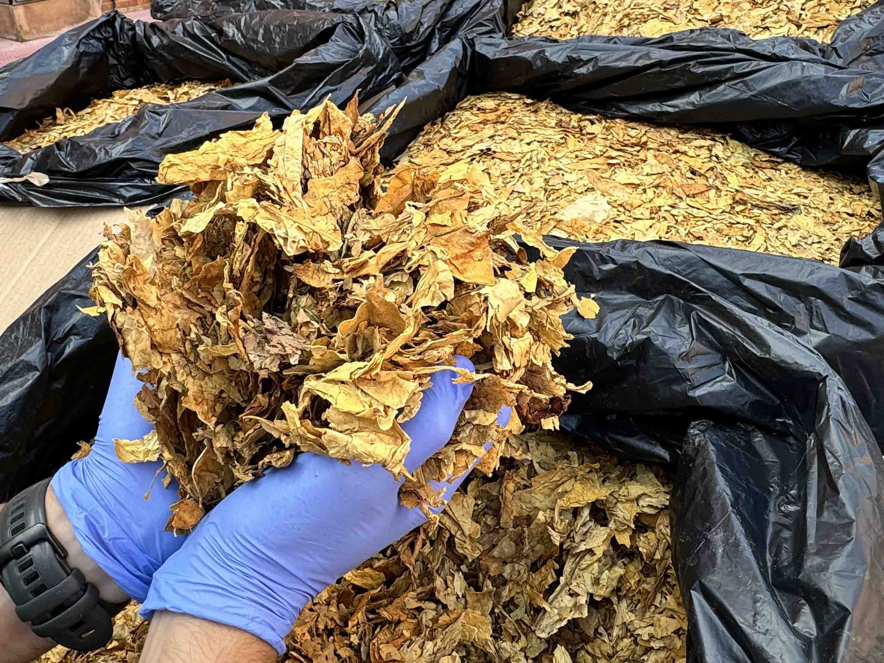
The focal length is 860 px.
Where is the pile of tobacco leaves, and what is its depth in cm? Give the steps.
Pixel: (326, 310)
Edges: (88, 310), (593, 306)
Span in pixels = √((593 - 88)² + (310 - 306)²) = 505 px
Real span ≈ 23.8 cm
Distance from the camera = focal length × real span / span in pixels = 860 × 23.8 / 505 = 40.5 cm
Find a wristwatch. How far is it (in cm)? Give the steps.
Pixel: (47, 577)
Edges: (6, 506), (88, 649)
Span in pixels = √((88 - 6)² + (649 - 506)²) = 165 px
Real span ≈ 8.4 cm
Distance from the camera = focal length × real span / span in pixels = 860 × 8.4 / 165 = 43.8 cm
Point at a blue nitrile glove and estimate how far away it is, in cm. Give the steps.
Pixel: (302, 529)
Edges: (146, 611), (507, 409)
Span in pixels = √((507 - 146)² + (611 - 409)²) = 414 px
Real span ≈ 19.5 cm
Distance from the camera = focal length × real span / span in pixels = 860 × 19.5 / 414 = 40.5 cm
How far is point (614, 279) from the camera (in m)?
0.553
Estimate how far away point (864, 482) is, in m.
0.415
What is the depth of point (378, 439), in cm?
36.9
